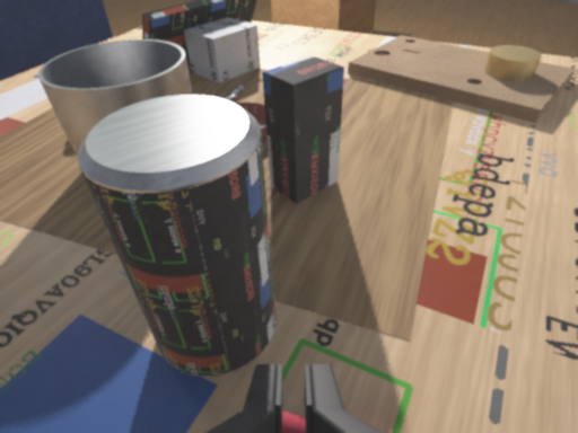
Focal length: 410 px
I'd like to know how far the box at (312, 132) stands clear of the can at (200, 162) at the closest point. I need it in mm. 82
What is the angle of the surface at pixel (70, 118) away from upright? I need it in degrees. 2
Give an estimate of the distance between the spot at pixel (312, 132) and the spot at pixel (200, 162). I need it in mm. 160
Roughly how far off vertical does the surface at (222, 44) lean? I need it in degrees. 0
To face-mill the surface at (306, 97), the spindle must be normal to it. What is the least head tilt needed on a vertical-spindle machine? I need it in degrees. 90
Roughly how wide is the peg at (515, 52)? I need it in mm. 51
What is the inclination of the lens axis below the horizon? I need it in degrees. 40
